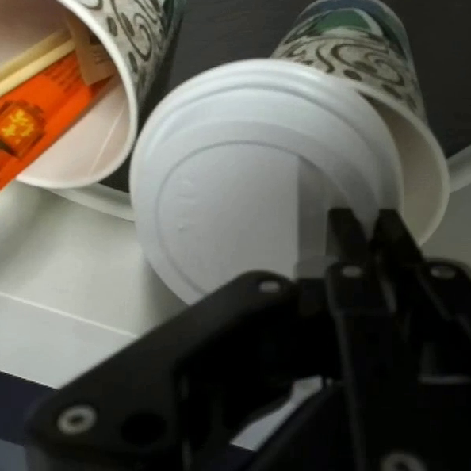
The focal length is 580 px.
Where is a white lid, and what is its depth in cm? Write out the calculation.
Pixel: (268, 148)
Edge pixels: (133, 203), (390, 135)
Apparent span = √((390 − 133)² + (203 − 135)²) = 266 px
True span ≈ 8.2 cm
Distance from the camera = focal length × true span ÷ apparent span = 580 × 8.2 ÷ 266 = 17.9 cm
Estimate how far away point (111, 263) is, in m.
0.368
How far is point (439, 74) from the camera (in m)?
0.295
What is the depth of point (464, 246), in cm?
38.6
